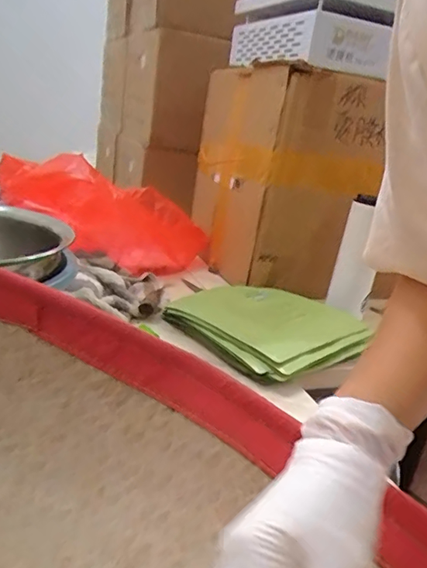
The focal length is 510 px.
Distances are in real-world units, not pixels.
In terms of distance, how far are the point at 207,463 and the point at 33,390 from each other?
16.4 centimetres

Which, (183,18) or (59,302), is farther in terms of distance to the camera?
(183,18)

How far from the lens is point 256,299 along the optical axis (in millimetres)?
838

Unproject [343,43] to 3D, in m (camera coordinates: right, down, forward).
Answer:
(0.214, -0.394, 0.869)

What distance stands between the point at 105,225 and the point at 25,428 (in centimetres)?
52.7

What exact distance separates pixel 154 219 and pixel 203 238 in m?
0.151

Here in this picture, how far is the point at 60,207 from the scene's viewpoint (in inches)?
34.67

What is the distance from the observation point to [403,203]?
29.2 centimetres

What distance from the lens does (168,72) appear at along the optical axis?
4.274ft

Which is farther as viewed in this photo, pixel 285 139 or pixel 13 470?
pixel 285 139

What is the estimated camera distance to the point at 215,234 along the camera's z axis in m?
1.106

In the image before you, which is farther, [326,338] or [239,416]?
[326,338]

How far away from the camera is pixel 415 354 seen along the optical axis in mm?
320

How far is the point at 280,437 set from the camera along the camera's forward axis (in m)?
0.405

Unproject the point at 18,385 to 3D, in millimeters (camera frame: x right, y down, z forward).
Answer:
(-170, 89, 439)

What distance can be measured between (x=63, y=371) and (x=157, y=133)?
3.313 ft

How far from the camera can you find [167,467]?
41.8cm

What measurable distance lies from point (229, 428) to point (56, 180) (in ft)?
2.011

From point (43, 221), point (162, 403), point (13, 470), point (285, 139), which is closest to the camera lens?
point (13, 470)

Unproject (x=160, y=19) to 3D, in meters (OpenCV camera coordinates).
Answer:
(-0.127, -0.626, 1.253)

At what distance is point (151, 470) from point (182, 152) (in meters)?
1.115

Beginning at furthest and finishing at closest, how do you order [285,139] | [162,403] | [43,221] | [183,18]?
[183,18] → [285,139] → [43,221] → [162,403]

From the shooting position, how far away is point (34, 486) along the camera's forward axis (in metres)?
0.390
